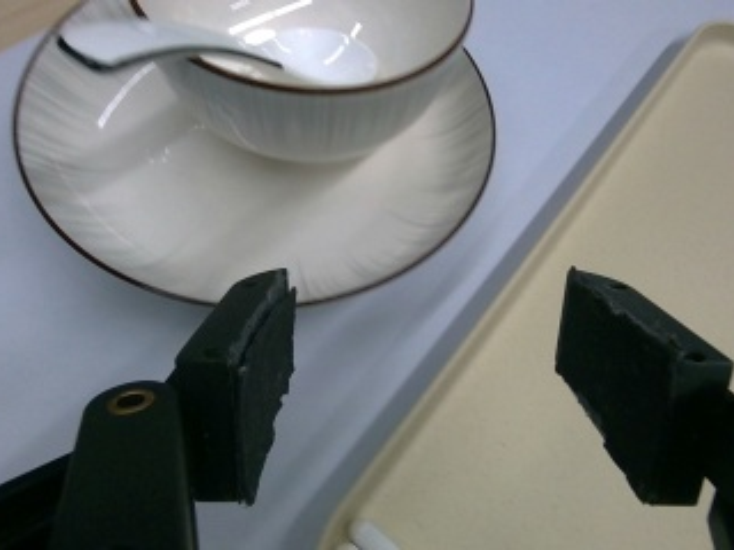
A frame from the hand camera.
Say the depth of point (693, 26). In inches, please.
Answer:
12.1 inches.
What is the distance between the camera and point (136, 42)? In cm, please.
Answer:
12.5 centimeters.
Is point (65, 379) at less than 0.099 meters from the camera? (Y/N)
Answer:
N.
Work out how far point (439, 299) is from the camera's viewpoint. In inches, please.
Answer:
8.0 inches.
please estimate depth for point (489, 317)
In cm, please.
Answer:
18.8 centimeters.
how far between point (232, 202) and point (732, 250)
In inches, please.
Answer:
9.0 inches.
